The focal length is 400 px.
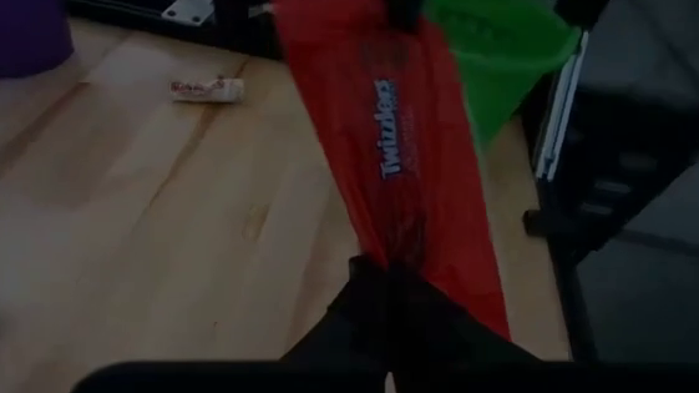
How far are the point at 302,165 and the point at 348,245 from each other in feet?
0.324

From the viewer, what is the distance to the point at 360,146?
112 millimetres

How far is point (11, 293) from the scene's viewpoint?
0.864 feet

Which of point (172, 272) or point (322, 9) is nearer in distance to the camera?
point (322, 9)

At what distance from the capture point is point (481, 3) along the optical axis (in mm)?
386

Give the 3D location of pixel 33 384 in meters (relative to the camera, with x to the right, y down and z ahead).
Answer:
(-0.182, 0.109, 0.228)

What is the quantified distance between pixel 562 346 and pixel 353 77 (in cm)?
27.1

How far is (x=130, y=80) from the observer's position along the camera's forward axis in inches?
17.26

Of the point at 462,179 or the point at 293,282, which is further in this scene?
the point at 293,282

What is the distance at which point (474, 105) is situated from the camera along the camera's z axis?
0.314 meters

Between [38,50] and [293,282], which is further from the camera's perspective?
[38,50]

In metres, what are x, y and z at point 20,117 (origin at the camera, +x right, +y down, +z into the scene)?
(-0.307, -0.073, 0.378)

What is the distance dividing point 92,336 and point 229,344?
0.085m

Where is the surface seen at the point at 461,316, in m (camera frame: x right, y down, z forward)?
(0.021, 0.022, 0.073)

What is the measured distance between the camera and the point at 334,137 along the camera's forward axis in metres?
0.113

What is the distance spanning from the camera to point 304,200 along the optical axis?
13.87 inches

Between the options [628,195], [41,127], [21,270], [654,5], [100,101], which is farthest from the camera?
[654,5]

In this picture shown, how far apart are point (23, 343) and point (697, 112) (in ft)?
2.378

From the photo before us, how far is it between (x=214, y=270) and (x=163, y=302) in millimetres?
40

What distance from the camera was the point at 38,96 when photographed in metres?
0.402

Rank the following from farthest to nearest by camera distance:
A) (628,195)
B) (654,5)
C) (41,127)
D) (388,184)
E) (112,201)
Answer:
(654,5)
(628,195)
(41,127)
(112,201)
(388,184)

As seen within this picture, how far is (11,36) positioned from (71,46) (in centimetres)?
7.1

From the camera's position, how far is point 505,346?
0.062 metres
